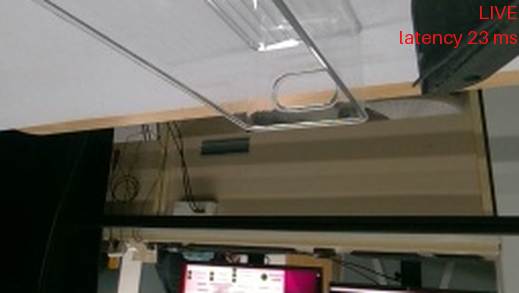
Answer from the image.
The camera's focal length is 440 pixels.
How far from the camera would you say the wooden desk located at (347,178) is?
About 1.52 m
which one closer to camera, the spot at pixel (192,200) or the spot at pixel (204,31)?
The spot at pixel (204,31)
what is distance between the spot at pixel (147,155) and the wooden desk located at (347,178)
About 0.87 m
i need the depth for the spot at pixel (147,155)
About 1.90 m
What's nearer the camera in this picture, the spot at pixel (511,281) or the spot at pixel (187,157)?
The spot at pixel (511,281)
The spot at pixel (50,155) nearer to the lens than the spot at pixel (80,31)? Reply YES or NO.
NO
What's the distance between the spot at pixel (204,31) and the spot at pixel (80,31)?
About 0.13 m
